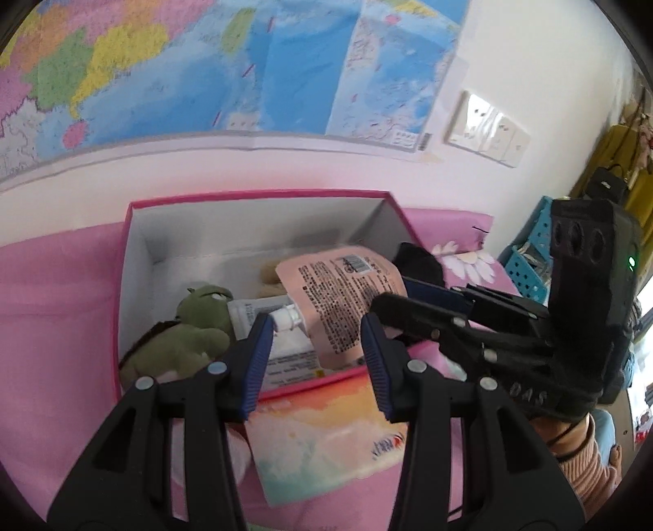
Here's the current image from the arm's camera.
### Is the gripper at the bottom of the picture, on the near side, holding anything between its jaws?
No, the near gripper's jaws are spread apart with nothing held between them.

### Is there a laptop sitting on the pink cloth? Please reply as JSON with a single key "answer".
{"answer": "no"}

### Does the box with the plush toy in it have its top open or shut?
The box is open at the top, so its contents can be seen.

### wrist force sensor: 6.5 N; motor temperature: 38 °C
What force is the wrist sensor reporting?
The wrist force sensor reports 6.5 N.

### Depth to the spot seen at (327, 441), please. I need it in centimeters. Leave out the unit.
14.6

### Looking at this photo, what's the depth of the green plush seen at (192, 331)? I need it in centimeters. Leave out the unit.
15.9

